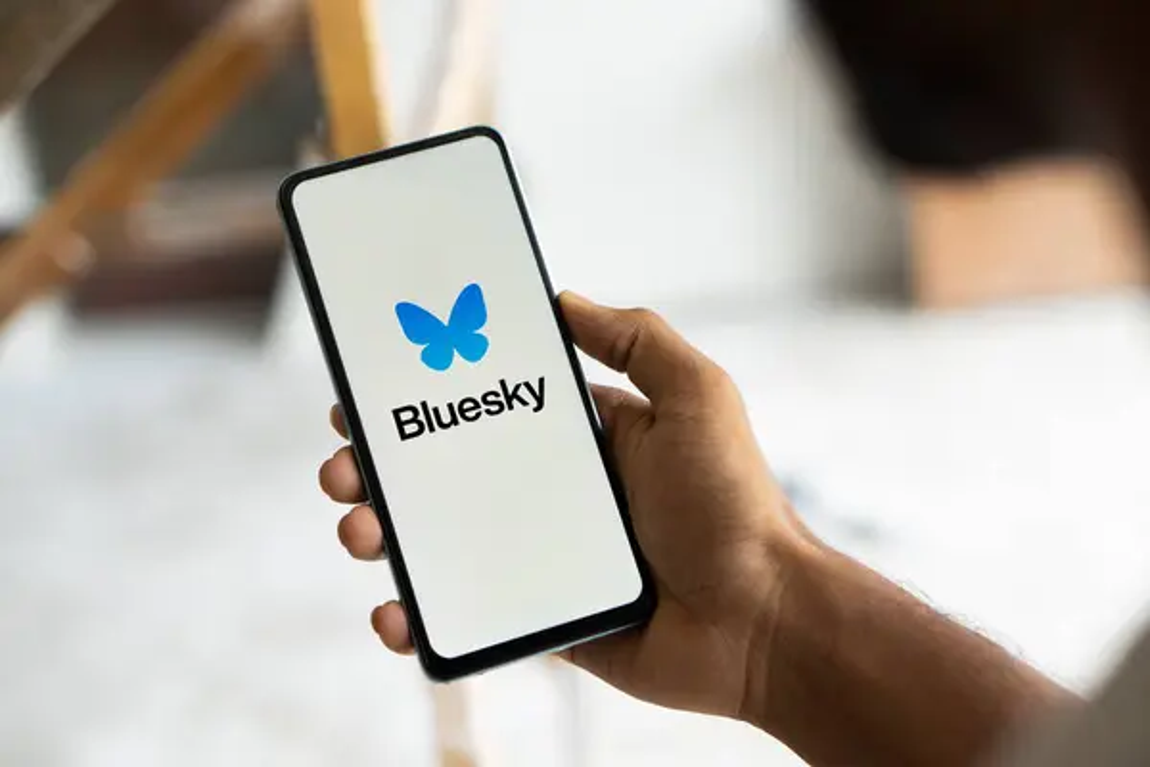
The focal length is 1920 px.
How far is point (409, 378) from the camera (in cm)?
57.9
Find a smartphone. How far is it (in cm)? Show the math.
Pixel: (464, 403)
Opposite edges: (380, 154), (549, 649)
Size in the image = √((549 − 380)² + (649 − 154)²) = 523 px
True size ≈ 15.8 cm
Depth = focal length × true size / size in the image = 1920 × 15.8 / 523 = 58.0 cm
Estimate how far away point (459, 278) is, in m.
0.584
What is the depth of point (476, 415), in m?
0.584
